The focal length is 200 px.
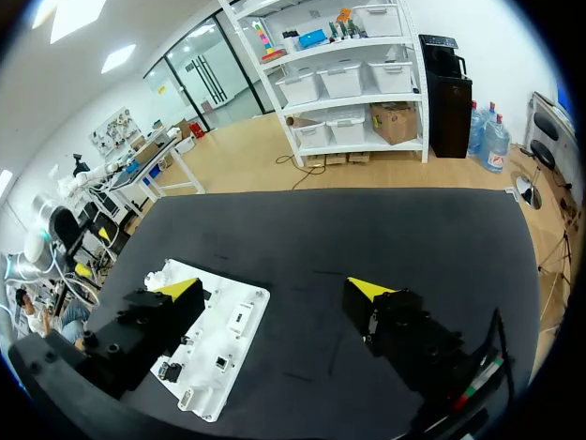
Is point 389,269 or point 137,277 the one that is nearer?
point 389,269

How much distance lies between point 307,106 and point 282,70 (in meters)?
0.54

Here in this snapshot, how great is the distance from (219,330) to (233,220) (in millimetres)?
248

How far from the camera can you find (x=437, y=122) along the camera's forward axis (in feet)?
3.59

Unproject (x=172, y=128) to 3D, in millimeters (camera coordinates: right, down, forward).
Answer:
(-2046, -1559, 2692)

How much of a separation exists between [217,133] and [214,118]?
308mm

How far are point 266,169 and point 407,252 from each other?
1744 millimetres

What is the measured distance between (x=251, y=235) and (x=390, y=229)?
0.26m

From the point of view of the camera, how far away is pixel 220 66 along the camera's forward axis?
229.6 cm

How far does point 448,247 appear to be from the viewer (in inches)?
9.01

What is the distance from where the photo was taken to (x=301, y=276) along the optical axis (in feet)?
0.97

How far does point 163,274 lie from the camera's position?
0.38m

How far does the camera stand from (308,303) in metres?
0.26

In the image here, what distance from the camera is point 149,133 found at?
2.56 m

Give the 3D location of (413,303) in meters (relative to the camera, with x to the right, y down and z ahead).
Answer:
(0.053, 0.036, 0.069)

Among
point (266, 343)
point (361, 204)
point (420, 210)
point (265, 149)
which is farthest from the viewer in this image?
point (265, 149)

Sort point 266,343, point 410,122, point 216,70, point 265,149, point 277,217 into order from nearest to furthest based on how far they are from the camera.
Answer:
point 266,343 < point 277,217 < point 410,122 < point 265,149 < point 216,70

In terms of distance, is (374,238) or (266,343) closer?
(266,343)

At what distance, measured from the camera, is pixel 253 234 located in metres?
0.39

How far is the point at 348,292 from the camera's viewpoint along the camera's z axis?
102mm

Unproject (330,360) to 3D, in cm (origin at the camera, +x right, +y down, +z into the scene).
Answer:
(4.9, 17.5, 19.9)

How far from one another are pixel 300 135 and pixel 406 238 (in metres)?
1.43

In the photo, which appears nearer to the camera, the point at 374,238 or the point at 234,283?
the point at 374,238
